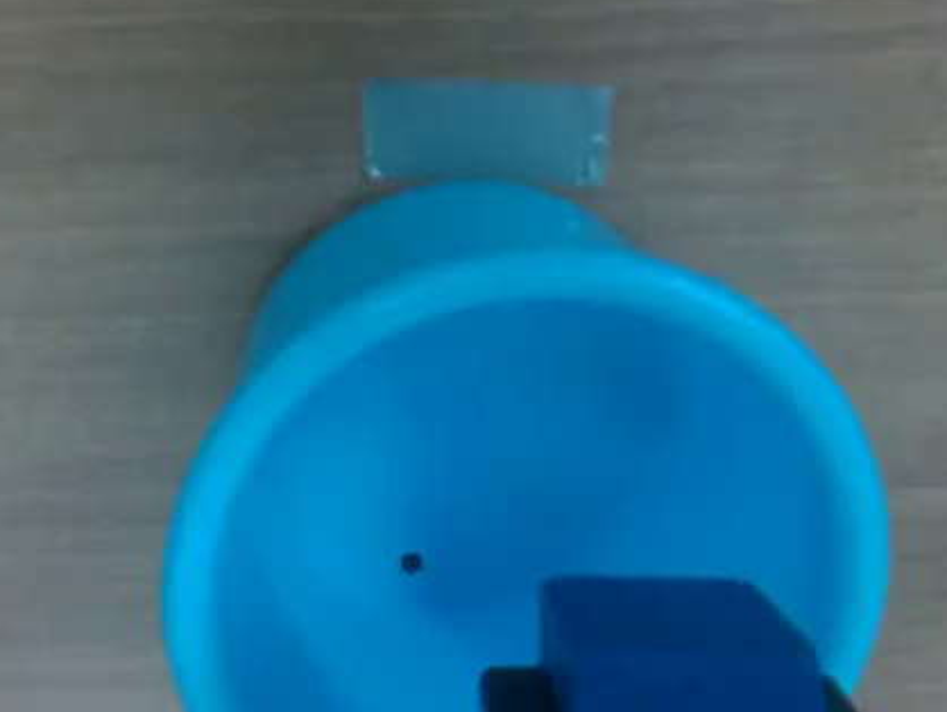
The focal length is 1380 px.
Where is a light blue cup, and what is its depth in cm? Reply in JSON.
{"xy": [508, 400], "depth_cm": 25.8}
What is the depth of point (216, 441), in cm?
17.9
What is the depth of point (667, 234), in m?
0.25
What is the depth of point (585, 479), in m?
0.26
